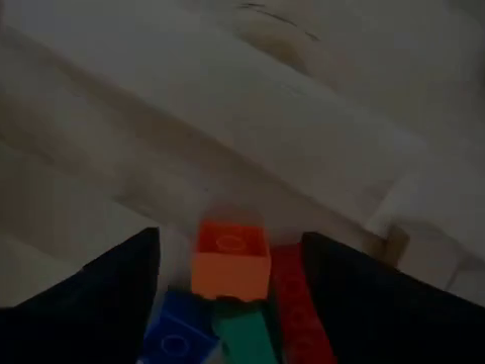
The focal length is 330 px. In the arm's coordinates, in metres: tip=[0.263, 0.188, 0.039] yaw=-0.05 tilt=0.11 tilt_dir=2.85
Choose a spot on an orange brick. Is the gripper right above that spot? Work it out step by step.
Orange brick: pixel (230, 267)
Spot straight below the gripper: (237, 188)
Offset right in the image ~ -0.001 m
Offset up in the image ~ -0.022 m
Image right, in the arm's axes = (cos(yaw), sin(yaw)) = (cos(-0.05), sin(-0.05)) = (0.999, -0.050)
Image up, in the arm's axes = (-sin(yaw), cos(yaw)) = (0.050, 0.999)
Move = offset right * image right + offset up * image up = -0.001 * (0.999, -0.050) + (-0.022) * (0.050, 0.999) = (-0.002, -0.022) m
Target = tip + move = (0.263, 0.188) + (-0.002, -0.022) = (0.261, 0.166) m
Distance to move = sqrt((-0.002)**2 + (-0.022)**2) = 0.022 m
Lined up (within 0.02 m)? 0.022 >= 0.02, so no
